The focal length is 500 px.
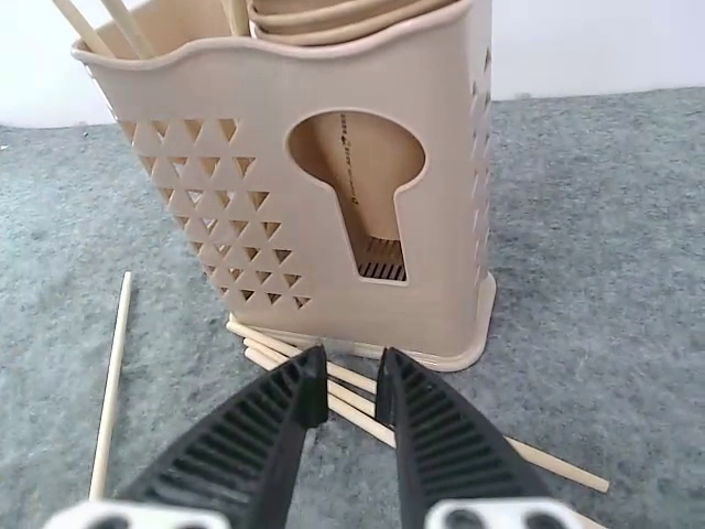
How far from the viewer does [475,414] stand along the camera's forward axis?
0.100 metres

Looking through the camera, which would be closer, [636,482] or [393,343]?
[636,482]

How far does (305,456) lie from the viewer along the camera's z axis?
0.210 m

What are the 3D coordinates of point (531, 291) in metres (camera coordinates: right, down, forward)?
(0.085, 0.013, 0.250)

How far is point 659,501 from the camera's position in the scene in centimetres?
17.6

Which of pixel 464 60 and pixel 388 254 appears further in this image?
pixel 388 254

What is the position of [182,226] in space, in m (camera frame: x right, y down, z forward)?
(-0.082, -0.018, 0.226)

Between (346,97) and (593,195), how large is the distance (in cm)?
20.5

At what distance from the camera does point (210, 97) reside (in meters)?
0.168

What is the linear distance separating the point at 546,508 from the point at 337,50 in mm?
121

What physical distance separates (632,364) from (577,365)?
22 mm

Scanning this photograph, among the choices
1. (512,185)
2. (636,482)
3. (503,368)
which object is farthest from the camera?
(512,185)

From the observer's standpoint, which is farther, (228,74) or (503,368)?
(503,368)

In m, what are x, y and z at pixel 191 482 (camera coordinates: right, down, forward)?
(-0.029, 0.036, 0.083)

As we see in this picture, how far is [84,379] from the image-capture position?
0.263 metres

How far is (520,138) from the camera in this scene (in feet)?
1.183

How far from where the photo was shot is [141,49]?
0.196m

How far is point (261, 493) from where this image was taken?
8.1cm

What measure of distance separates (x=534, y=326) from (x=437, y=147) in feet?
0.384

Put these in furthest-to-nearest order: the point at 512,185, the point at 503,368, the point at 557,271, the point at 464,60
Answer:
the point at 512,185 > the point at 557,271 > the point at 503,368 > the point at 464,60

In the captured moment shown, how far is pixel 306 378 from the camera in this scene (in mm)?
114

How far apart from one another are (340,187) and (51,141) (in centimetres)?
50.0

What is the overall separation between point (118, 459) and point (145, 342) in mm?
67
